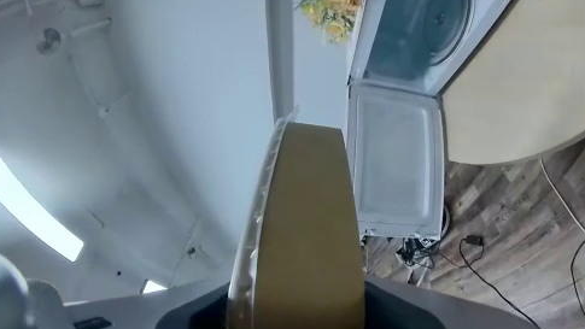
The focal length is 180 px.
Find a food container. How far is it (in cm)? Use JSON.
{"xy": [298, 234], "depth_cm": 9.3}
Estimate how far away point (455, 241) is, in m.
1.01
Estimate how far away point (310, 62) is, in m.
1.28
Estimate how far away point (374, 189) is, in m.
0.37
